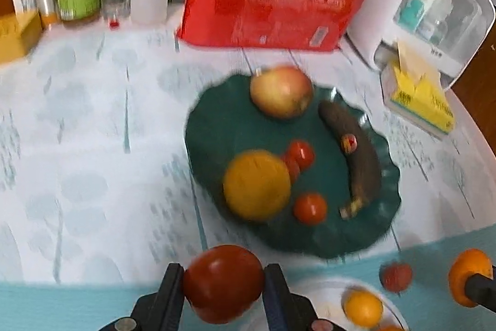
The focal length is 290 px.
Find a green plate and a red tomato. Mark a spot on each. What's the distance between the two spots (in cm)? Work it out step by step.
Green plate: pixel (221, 128), depth ≈ 29.1 cm
Red tomato: pixel (223, 289), depth ≈ 10.5 cm
Offset across the image ≈ 10.9 cm
Depth offset = 29.1 − 10.5 = 18.6 cm
Total distance = √(offset across the image² + depth offset²) = √(10.9² + 18.6²) = 21.6 cm
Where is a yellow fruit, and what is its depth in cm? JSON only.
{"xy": [257, 185], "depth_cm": 21.2}
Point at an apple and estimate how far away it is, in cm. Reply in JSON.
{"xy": [282, 91], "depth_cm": 27.2}
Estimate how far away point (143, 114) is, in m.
0.299
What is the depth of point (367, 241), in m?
0.239
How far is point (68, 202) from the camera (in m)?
0.236
